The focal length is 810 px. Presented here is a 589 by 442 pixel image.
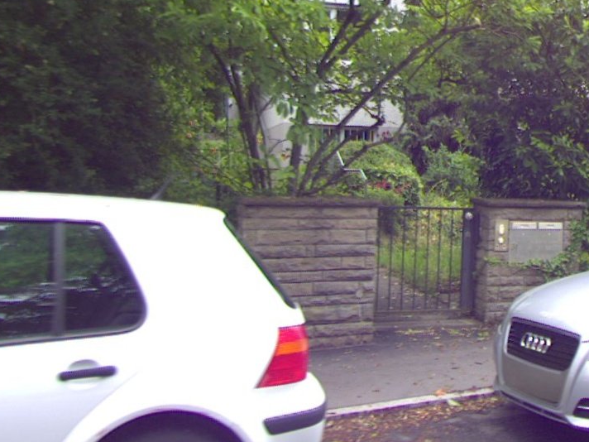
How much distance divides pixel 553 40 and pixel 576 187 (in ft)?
5.51

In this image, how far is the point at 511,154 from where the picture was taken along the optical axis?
8065 mm

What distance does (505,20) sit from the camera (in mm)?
7370

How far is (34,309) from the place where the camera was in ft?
14.7

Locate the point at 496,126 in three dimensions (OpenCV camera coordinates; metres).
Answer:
(2.02, -0.91, 7.92)

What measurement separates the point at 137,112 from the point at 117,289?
14.8 ft

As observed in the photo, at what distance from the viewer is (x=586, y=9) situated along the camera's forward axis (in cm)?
821

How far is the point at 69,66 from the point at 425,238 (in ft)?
22.0

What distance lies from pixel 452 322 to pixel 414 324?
0.34m

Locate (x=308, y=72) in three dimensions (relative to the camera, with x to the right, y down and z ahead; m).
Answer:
(0.14, -1.21, 6.94)

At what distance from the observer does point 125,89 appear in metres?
7.30

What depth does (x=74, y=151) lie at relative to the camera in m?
6.78

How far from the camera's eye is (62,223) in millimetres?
3238

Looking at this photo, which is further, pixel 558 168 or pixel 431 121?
pixel 431 121

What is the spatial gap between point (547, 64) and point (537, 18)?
75 centimetres

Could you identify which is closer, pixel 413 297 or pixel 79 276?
pixel 79 276

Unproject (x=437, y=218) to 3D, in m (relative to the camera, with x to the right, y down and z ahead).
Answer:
(2.27, -0.02, 12.78)

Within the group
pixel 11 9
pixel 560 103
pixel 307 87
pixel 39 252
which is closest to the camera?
pixel 39 252

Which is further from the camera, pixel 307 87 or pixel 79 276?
pixel 307 87

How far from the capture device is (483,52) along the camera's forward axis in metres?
7.65

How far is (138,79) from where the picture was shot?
7465mm

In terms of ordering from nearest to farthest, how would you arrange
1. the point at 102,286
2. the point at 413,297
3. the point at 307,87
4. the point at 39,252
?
the point at 39,252, the point at 102,286, the point at 307,87, the point at 413,297

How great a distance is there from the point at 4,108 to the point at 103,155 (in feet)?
3.32
